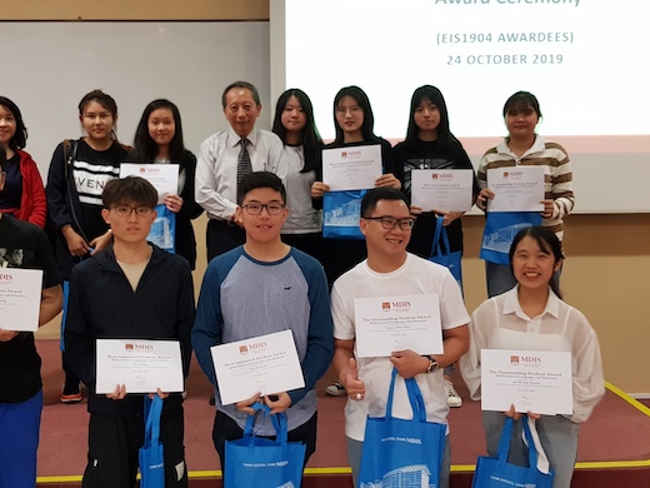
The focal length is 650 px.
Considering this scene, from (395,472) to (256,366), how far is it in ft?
1.63

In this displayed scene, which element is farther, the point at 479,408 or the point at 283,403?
the point at 479,408

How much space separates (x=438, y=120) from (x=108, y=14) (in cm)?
238

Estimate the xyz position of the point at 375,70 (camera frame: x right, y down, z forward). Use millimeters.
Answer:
(308, -1067, 4062)

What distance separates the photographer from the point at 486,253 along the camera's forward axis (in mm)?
3023

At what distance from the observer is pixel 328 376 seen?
3.72 m

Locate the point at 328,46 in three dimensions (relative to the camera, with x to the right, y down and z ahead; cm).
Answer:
(2, -120, 399)

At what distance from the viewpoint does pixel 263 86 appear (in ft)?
13.7

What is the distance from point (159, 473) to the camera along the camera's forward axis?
5.78ft

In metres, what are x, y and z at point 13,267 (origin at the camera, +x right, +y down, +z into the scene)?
(-0.93, 0.07, 1.89)

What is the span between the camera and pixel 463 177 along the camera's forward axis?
9.55 feet

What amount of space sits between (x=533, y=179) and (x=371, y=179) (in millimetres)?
703

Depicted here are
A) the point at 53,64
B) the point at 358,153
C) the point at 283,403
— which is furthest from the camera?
the point at 53,64

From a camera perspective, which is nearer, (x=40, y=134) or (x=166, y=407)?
(x=166, y=407)

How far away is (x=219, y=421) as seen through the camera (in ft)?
6.45

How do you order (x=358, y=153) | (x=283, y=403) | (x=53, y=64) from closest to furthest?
(x=283, y=403) → (x=358, y=153) → (x=53, y=64)

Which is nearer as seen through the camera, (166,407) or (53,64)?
(166,407)

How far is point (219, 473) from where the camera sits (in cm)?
245

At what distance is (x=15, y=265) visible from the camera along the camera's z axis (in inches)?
74.6

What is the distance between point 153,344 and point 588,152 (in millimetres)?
3358

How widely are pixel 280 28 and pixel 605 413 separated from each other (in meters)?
2.75

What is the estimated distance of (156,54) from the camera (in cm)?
414

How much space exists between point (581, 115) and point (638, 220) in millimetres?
850
